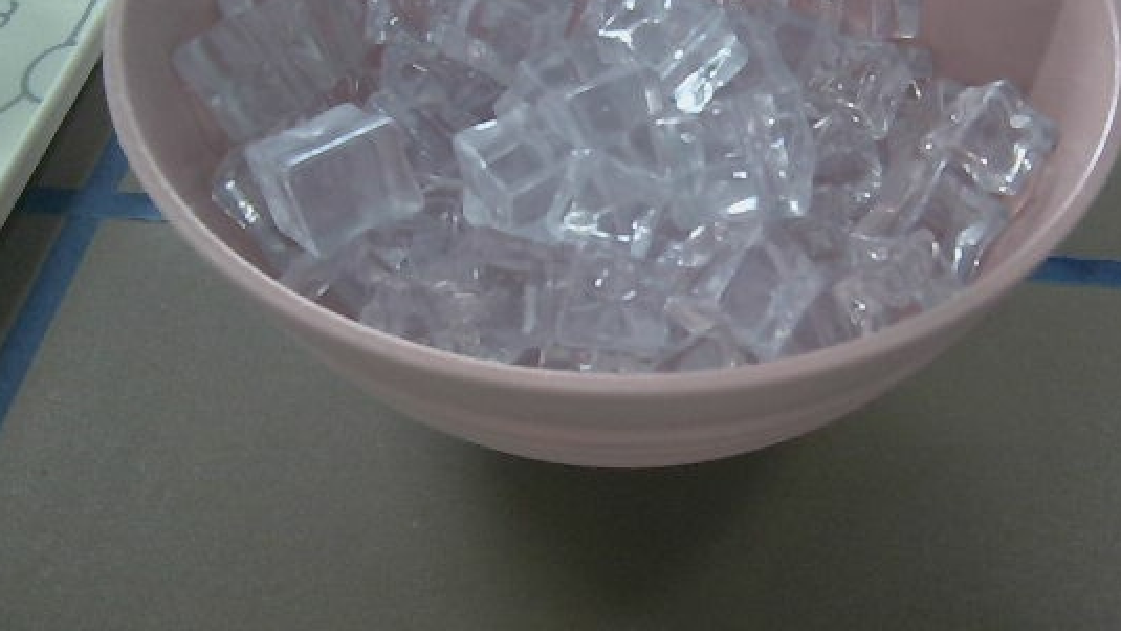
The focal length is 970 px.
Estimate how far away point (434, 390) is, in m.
0.151
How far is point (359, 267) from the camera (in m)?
0.184
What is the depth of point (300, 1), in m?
0.219
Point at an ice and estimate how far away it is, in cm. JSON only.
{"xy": [332, 175], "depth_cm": 18.4}
